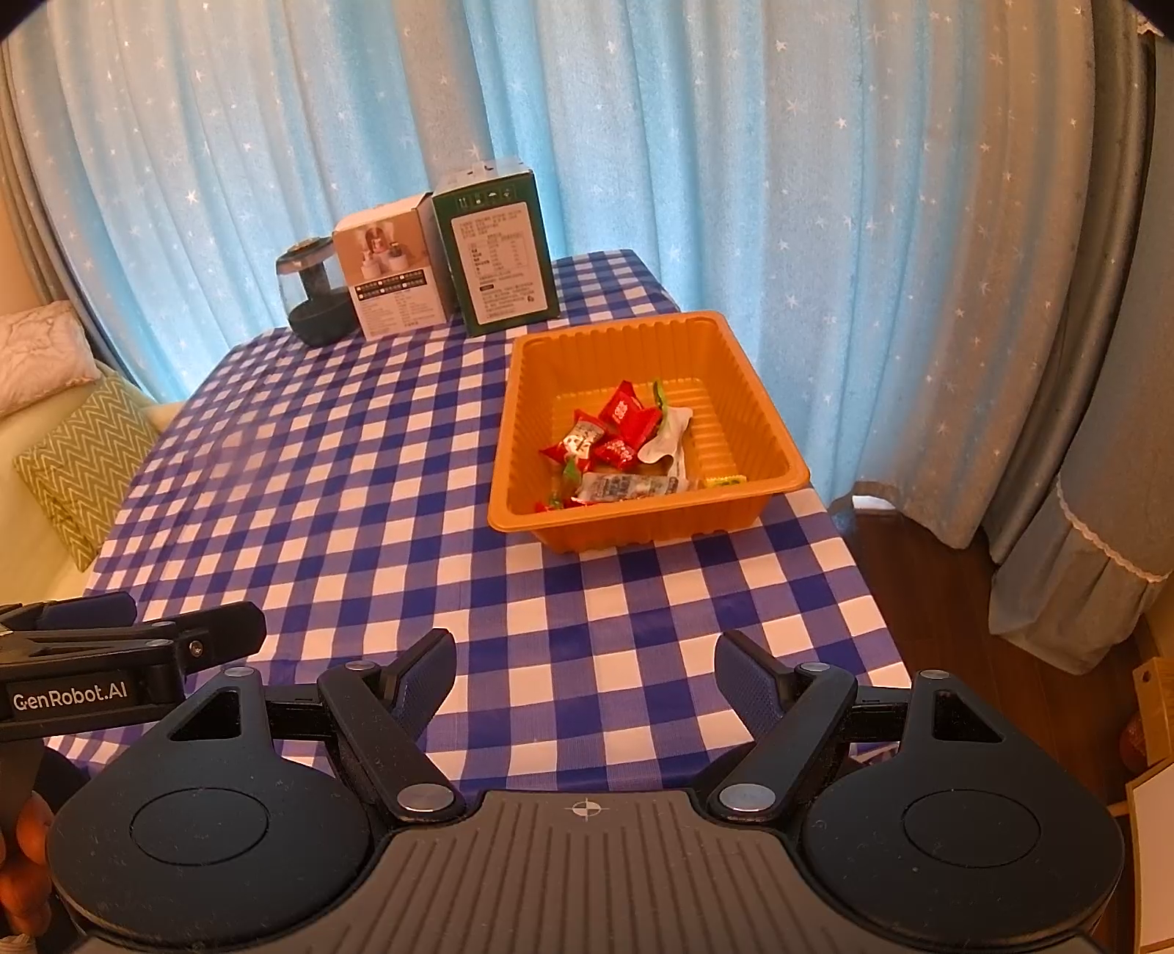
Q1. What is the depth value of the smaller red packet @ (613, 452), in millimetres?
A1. About 460 millimetres.

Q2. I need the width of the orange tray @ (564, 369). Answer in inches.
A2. Approximately 8.5 inches.

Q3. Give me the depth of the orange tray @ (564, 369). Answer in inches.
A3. It's 21.8 inches away.

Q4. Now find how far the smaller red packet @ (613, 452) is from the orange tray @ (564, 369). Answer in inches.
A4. Just about 5.5 inches.

